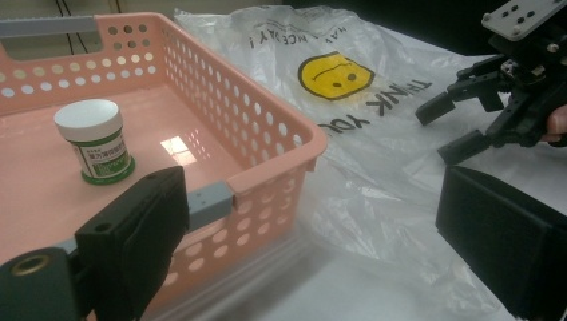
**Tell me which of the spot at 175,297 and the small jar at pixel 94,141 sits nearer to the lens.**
the spot at 175,297

